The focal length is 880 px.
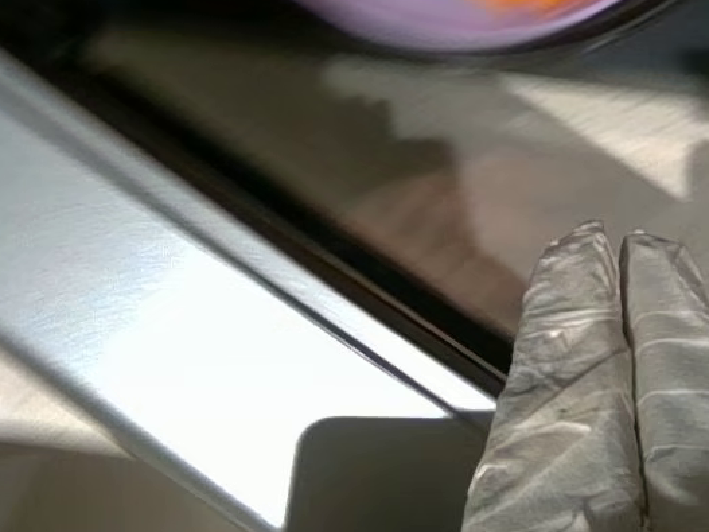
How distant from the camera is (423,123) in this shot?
408mm

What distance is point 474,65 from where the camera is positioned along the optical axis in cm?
40.0

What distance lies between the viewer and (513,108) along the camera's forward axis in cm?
39.9

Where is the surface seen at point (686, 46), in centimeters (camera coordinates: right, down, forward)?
(13.1, -8.8, 33.6)

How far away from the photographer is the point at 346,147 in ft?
1.360

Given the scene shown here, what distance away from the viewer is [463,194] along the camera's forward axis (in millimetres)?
400

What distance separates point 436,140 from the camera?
40.5cm

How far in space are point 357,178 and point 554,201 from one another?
0.091 m

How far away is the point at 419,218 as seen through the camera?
1.323 ft

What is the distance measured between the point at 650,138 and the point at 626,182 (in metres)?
0.023

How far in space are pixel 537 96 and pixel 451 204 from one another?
2.48 inches

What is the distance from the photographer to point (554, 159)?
1.286 ft

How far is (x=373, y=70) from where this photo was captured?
16.31 inches

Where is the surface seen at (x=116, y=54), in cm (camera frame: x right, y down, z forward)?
(-10.6, -9.6, 43.8)

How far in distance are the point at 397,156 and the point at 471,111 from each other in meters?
0.040

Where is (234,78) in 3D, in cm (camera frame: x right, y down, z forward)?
(-5.3, -8.6, 42.9)
